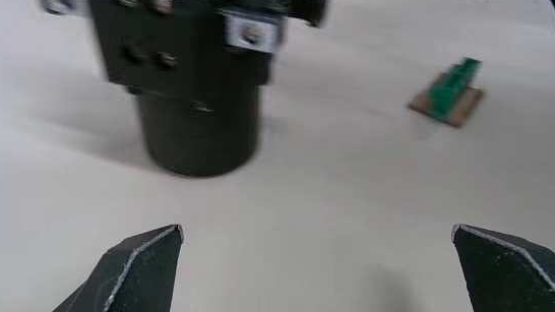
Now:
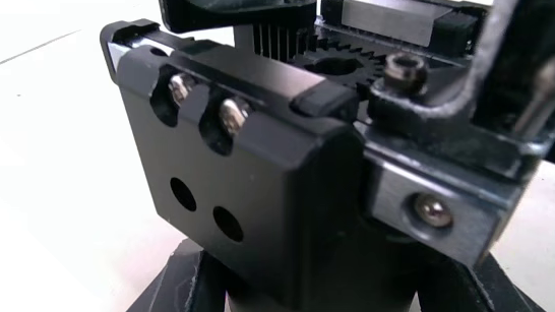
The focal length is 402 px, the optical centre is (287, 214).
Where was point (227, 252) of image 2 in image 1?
[152, 79]
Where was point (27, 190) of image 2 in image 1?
[1, 97]
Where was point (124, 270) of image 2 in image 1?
[87, 137]
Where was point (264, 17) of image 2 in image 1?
out of view
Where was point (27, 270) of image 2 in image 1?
[17, 141]
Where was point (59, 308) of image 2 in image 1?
[46, 158]
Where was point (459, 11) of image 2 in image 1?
out of view
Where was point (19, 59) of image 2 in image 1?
out of view
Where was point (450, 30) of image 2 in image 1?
out of view
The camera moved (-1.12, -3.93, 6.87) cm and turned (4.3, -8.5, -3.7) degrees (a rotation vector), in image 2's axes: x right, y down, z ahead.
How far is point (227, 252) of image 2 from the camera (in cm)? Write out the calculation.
Same point in image 1: (152, 79)
Lens distortion: small
With the camera's turn undone = (152, 79) rotated by (-4.3, 8.5, 3.7) degrees = (225, 110)
Parallax in y = 110 - 252 = -142 px
Pixels from centre = 110 - 214 = -104 px
Depth = (focal length * move down - pixels from centre * move ahead) / parallax = (402 * (-3.93) - (-104) * 6.87) / (-142) = (-1579.86 - (-714.48)) / (-142) = -865.38 / (-142) = 6.1 cm
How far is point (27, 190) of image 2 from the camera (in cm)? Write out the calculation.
Same point in image 1: (1, 97)
Lens distortion: too large to triangulate
Depth by eye: about 13.8 cm
